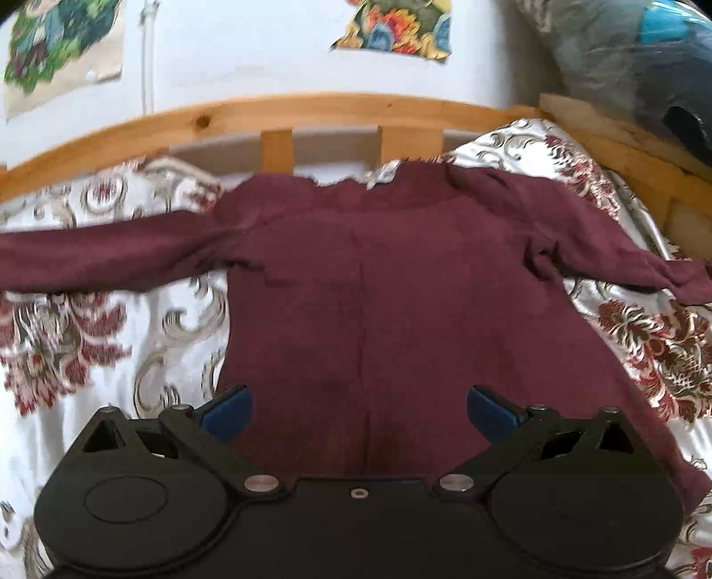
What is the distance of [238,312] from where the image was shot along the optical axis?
0.27 metres

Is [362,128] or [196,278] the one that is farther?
[362,128]

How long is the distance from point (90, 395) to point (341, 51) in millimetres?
570

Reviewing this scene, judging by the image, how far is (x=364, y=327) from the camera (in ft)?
0.83

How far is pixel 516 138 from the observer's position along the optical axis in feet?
1.40

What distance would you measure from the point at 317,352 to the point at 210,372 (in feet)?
0.27

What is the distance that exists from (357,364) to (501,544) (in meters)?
0.19

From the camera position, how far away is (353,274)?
0.29m

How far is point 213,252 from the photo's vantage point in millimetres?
305

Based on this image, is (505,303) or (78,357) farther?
(505,303)

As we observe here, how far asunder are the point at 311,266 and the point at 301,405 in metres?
0.14

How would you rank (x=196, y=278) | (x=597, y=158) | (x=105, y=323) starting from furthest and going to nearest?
1. (x=597, y=158)
2. (x=196, y=278)
3. (x=105, y=323)

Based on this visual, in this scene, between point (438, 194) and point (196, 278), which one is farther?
point (438, 194)

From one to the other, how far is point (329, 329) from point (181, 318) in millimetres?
135

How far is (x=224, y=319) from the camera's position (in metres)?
0.27

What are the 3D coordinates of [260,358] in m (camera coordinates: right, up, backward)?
(-0.072, -0.036, -0.232)

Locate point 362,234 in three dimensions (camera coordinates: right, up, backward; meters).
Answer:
(0.002, 0.074, -0.329)

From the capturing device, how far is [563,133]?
419 millimetres

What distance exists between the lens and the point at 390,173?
0.45m

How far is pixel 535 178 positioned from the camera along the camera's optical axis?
36.9 cm

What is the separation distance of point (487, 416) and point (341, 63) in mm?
553

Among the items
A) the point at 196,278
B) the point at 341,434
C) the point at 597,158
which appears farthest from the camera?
the point at 597,158

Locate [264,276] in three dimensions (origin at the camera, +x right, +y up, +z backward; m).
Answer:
(-0.087, 0.029, -0.295)
